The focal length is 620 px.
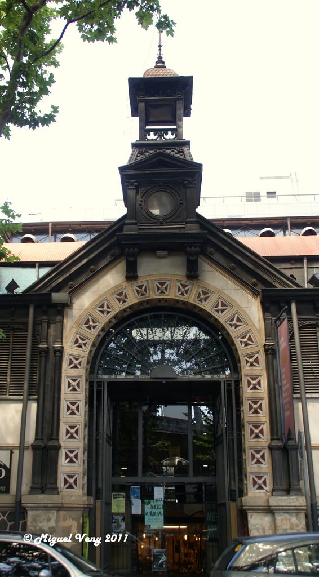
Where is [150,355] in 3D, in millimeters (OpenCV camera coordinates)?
(-289, 2077, 19234)

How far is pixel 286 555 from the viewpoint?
30.2ft

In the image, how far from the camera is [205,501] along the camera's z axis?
19516 mm

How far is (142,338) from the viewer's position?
19500 mm

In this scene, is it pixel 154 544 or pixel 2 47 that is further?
pixel 154 544

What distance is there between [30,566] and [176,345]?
11391mm

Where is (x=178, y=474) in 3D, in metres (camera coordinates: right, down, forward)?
(0.60, 5.87, 19.55)

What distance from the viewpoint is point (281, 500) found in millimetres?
16516

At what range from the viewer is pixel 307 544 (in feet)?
30.4

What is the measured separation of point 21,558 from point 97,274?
12.0 metres

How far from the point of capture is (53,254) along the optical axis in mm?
25453

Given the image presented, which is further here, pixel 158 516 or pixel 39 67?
pixel 158 516

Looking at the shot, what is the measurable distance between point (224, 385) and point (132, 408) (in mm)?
3486

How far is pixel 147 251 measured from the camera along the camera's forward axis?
20.0 meters

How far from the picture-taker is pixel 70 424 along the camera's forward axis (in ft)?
58.6

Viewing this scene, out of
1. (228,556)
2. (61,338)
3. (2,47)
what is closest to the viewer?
(228,556)

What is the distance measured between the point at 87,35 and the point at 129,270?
7061 mm

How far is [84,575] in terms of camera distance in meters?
8.59

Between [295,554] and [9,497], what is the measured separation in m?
10.3

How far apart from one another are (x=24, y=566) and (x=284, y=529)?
9783 millimetres

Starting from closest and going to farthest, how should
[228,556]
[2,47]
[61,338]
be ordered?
[228,556] < [2,47] < [61,338]

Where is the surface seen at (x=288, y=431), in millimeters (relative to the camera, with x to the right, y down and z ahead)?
(3514, 3914, 16875)
